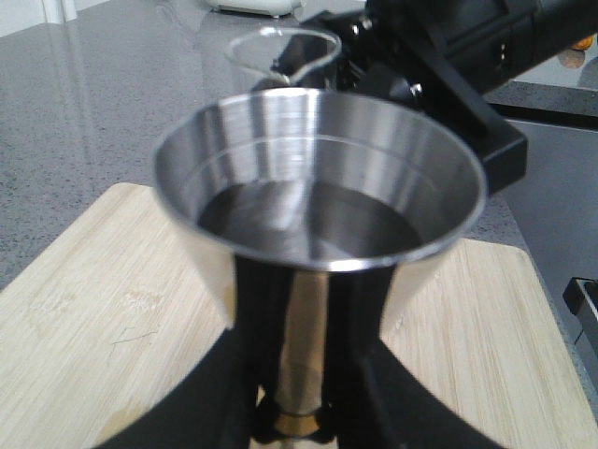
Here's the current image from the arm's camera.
My fingers vs the wooden cutting board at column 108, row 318: how far apart, left to right, in metres? Leave out the unit. Use signs: + is right. -> -0.089
How far ahead of your fingertips is the wooden cutting board, counting only the way the gripper faces, in metres? Leave out the unit. -> 0.091
